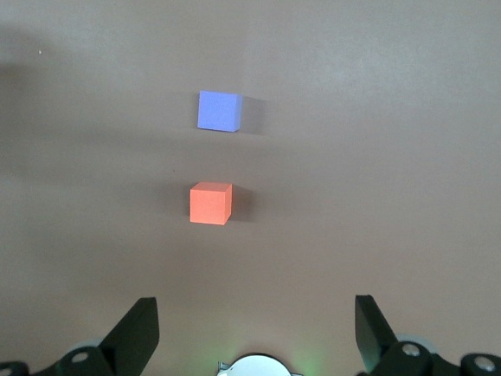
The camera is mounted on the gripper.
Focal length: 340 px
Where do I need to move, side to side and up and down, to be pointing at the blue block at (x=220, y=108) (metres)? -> Slide 0.081m left and 0.130m up.
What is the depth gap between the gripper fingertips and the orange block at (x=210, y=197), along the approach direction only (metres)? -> 0.422m from the fingertips.
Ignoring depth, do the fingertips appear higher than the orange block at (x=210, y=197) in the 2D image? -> No.
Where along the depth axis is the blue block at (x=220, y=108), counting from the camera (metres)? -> 0.545m.
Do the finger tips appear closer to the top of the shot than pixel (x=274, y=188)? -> No.
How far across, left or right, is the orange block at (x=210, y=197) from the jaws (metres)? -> It comes to 0.104m left.
